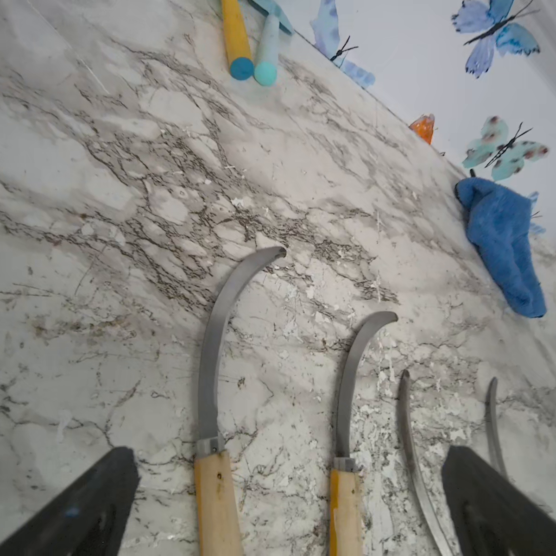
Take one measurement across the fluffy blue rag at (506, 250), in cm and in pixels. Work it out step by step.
Actual size ≈ 20.2 cm
Edges: (489, 181), (522, 314)
Size in the image = √((522 - 489)² + (314 - 181)²) = 137 px
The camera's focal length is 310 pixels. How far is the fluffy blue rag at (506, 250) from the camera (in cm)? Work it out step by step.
Distance from the camera = focal length · actual size / size in the image = 310 · 20.2 / 137 = 45.7 cm
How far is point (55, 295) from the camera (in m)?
0.185
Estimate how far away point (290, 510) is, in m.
0.213
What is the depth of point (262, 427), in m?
0.223
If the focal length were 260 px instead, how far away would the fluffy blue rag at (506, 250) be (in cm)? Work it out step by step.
Distance from the camera = focal length · actual size / size in the image = 260 · 20.2 / 137 = 38.3 cm
